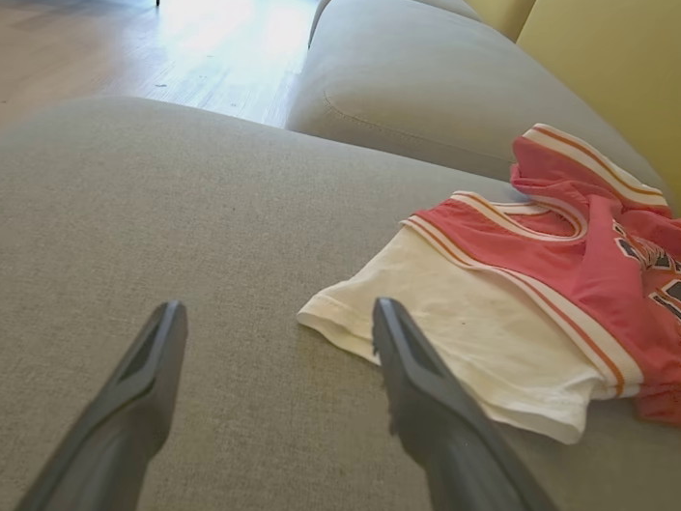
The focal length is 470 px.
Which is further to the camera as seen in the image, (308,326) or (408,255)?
(408,255)

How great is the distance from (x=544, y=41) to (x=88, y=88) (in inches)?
50.34

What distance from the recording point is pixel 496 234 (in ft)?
1.177

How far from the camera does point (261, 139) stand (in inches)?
16.36

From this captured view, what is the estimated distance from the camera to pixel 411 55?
877 mm

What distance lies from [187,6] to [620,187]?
2326 mm

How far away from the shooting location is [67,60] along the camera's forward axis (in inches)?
53.70

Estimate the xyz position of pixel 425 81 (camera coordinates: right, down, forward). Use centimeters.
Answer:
(12.8, -26.6, 75.7)

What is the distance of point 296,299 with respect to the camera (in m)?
0.253

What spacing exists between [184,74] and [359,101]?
1.082m

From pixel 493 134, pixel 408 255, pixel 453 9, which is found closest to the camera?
pixel 408 255

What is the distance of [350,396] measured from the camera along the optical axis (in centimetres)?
21.6

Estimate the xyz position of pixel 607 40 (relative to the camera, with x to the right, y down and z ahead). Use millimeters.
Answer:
(577, -469, 1112)

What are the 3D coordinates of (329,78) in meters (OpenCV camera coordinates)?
(-0.017, -0.269, 0.735)

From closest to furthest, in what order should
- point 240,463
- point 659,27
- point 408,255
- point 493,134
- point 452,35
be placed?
point 240,463, point 408,255, point 493,134, point 659,27, point 452,35

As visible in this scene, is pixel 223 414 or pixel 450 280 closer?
pixel 223 414

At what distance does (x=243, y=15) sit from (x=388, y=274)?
244.7 centimetres

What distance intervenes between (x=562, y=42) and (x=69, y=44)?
4.815 ft

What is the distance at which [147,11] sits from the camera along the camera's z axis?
78.48 inches

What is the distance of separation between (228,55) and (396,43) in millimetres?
1078

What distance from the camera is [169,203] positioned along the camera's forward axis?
294 millimetres

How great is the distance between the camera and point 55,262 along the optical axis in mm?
230
